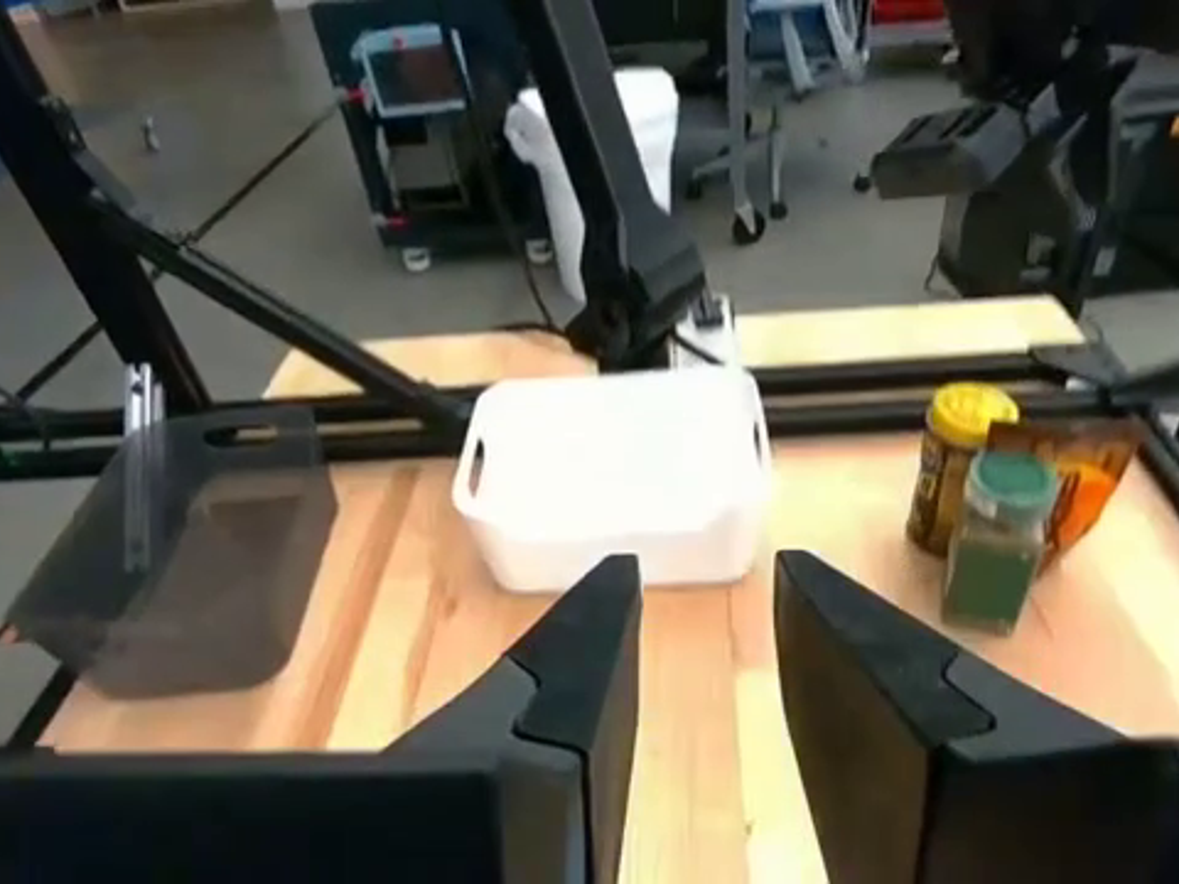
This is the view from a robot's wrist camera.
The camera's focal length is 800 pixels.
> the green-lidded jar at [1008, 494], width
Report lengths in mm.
46
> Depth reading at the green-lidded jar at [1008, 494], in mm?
409
